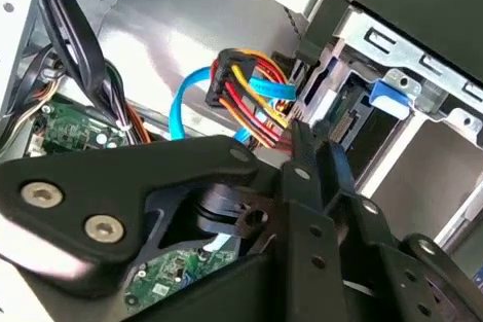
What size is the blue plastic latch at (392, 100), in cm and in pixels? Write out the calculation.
Physical size ~ 1.7 cm
Edge pixels: (372, 91), (409, 109)
Size in pixels = sqrt((409 - 372)**2 + (109 - 91)**2) = 41 px
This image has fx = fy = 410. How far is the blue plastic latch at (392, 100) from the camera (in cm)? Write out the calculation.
Distance from the camera = focal length * physical size / size in pixels = 410 * 1.7 / 41 = 17.0 cm
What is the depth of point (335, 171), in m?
0.142
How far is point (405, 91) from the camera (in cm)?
16.8
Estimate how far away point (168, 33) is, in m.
0.298
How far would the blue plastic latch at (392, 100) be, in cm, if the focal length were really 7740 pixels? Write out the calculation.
Distance from the camera = focal length * physical size / size in pixels = 7740 * 1.7 / 41 = 320.9 cm
